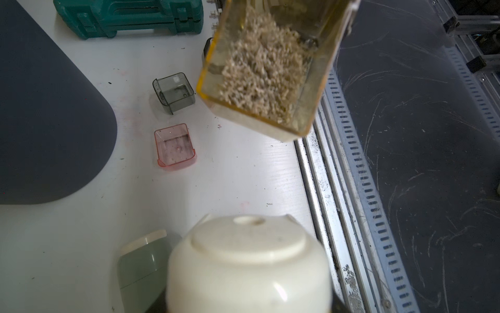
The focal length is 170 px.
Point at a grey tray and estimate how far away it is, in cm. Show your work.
Position in the image: (174, 94)
Endpoints: (167, 76), (182, 108)
Span in pixels = sqrt((182 - 167)^2 + (108 - 76)^2) = 35 px
Real span ≈ 6.1 cm
Distance from the camera = focal length * real span / span in pixels = 170 * 6.1 / 35 = 29.6 cm
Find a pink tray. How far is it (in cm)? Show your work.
Position in the image: (174, 147)
Endpoints: (168, 127), (178, 163)
Span in pixels = sqrt((178 - 168)^2 + (163 - 127)^2) = 37 px
Real span ≈ 6.2 cm
Distance from the camera = focal length * real span / span in pixels = 170 * 6.2 / 37 = 28.5 cm
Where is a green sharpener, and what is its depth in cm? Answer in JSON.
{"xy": [143, 263], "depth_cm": 17.6}
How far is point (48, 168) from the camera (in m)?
0.198
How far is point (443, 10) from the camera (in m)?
0.509
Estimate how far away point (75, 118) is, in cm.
20.8
